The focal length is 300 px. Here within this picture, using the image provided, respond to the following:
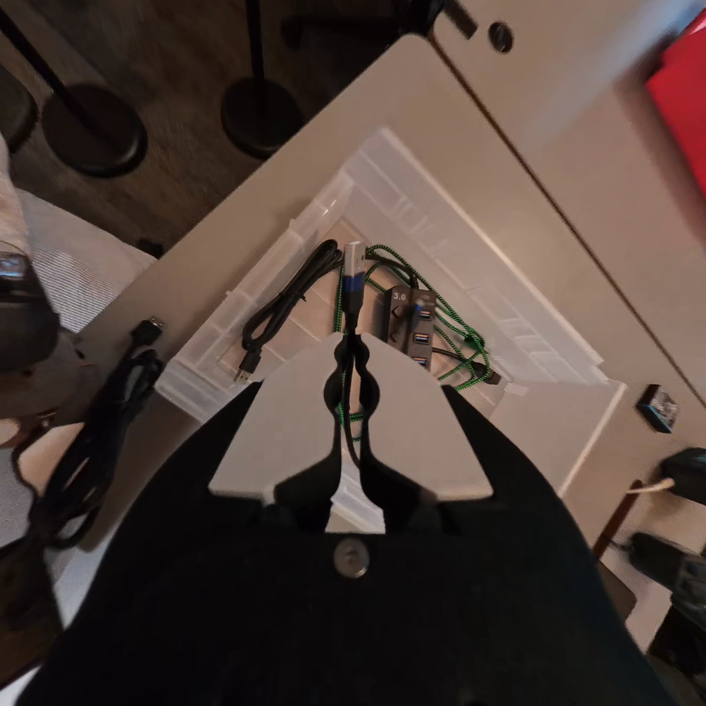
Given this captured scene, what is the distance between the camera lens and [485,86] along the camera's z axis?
33.9cm

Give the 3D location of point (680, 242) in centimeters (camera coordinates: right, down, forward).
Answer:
(47.0, -15.9, 42.5)

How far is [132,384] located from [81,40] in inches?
50.44

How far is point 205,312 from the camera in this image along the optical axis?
26.2 cm

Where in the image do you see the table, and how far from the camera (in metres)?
[553, 228], 0.361 metres

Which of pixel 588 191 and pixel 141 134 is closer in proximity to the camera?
pixel 588 191

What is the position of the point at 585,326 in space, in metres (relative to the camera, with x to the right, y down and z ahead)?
(0.292, -0.033, 0.373)

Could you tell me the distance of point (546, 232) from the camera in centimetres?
35.9

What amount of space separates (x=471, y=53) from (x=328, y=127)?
20.2cm

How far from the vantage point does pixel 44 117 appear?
0.786m

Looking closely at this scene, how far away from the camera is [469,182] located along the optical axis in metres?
0.329

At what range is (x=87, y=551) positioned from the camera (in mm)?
241

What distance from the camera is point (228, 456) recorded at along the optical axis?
72 mm

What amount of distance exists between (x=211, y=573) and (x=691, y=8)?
82.3 centimetres

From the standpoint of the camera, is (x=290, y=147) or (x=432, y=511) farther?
(x=290, y=147)

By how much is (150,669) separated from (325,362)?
79 mm

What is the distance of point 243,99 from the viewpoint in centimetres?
91.0

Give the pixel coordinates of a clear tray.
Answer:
(439,237)

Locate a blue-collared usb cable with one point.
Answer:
(353,283)

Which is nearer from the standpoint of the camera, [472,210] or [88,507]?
[88,507]
